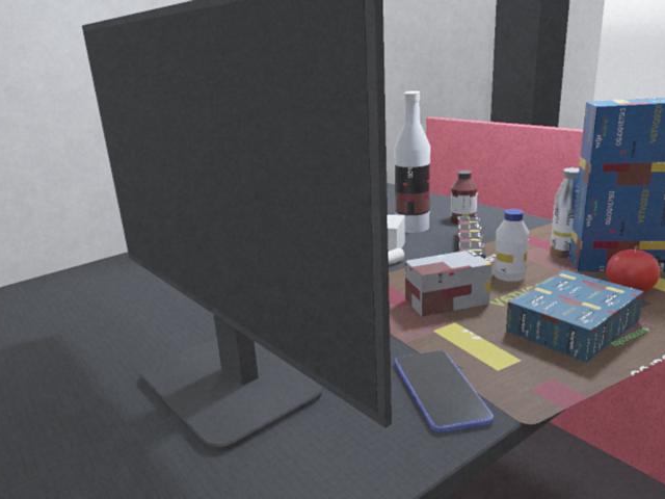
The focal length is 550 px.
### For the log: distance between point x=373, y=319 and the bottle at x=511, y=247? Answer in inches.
~23 in

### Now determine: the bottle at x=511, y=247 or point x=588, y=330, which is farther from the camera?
the bottle at x=511, y=247

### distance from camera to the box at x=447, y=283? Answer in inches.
~34 in

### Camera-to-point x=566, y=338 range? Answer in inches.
~30 in

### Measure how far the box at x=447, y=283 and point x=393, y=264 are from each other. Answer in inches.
~9 in

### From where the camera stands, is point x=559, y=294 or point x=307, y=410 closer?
point x=307, y=410

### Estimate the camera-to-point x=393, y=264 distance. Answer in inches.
~42 in

